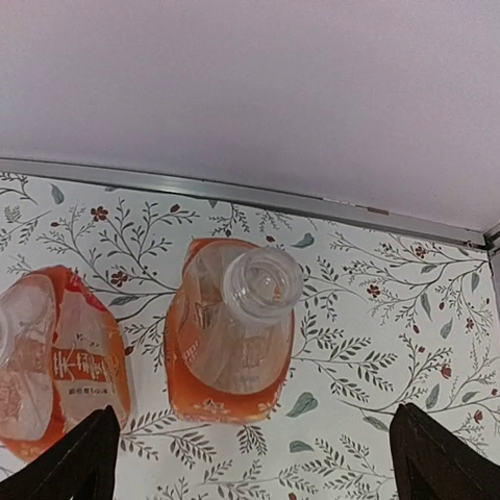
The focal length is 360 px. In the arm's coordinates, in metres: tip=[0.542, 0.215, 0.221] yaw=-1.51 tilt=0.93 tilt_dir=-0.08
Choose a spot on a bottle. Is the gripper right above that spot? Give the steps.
Bottle: pixel (43, 346)
Where the gripper would land: (222, 425)
Gap right in the image ≈ -0.090 m
Gap up in the image ≈ 0.031 m
Image right, in the arm's axes = (cos(yaw), sin(yaw)) = (cos(-1.51), sin(-1.51)) = (0.061, -0.998)
Image up, in the arm's axes = (-sin(yaw), cos(yaw)) = (0.998, 0.061)
Move = gap right × image right + gap up × image up = -0.090 × (0.061, -0.998) + 0.031 × (0.998, 0.061) = (0.025, 0.092) m
Target = tip + move = (0.542, 0.215) + (0.025, 0.092) = (0.567, 0.307) m
Length of the move = √(0.025² + 0.092²) = 0.095 m
Lined up (within 0.02 m)? 0.095 ≥ 0.02, so no
